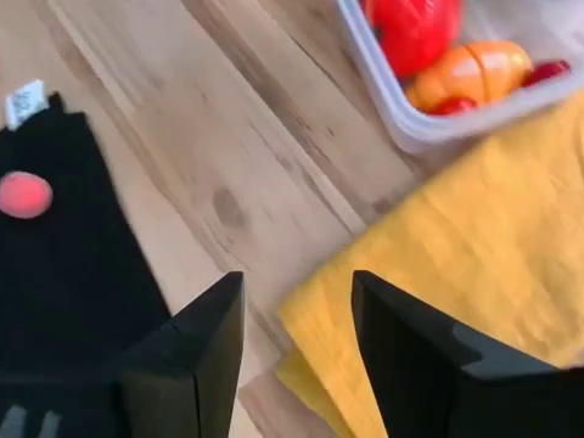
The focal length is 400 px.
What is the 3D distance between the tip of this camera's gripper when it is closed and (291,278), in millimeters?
149

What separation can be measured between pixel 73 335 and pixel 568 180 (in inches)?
12.65

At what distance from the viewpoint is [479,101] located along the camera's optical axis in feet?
0.753

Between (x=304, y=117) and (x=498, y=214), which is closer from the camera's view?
(x=498, y=214)

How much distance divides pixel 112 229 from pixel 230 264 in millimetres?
90

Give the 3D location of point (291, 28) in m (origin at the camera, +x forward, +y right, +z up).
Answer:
(0.287, -0.001, 0.138)

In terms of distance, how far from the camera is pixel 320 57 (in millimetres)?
280

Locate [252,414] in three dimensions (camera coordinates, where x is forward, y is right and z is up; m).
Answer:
(0.247, -0.025, -0.123)

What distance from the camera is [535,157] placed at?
23.8cm

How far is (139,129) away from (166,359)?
264mm

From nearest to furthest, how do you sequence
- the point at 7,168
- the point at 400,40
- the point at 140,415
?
1. the point at 140,415
2. the point at 400,40
3. the point at 7,168

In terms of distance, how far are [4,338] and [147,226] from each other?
127mm

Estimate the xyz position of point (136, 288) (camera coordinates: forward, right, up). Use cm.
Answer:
(26.2, -10.6, -4.8)

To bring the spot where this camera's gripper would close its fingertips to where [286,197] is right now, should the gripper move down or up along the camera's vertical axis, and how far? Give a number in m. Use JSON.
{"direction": "up", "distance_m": 0.033}

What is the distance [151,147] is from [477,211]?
22.2cm

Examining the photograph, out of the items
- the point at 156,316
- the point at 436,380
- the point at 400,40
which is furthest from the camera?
the point at 156,316

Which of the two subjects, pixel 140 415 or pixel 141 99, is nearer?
pixel 140 415

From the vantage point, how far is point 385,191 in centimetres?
25.9

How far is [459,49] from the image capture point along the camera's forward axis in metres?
0.234

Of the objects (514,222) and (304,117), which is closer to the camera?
(514,222)

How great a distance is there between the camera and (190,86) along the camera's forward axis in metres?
0.289

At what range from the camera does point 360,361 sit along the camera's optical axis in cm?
23.0

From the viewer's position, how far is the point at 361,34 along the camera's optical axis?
0.612 feet

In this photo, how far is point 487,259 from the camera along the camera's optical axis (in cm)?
23.5

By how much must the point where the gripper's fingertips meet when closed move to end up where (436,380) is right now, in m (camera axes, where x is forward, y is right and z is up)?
(-0.044, 0.020, -0.007)

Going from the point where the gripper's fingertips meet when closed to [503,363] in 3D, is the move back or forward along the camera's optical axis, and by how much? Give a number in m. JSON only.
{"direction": "back", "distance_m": 0.049}

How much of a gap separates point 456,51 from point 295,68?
4.13 inches
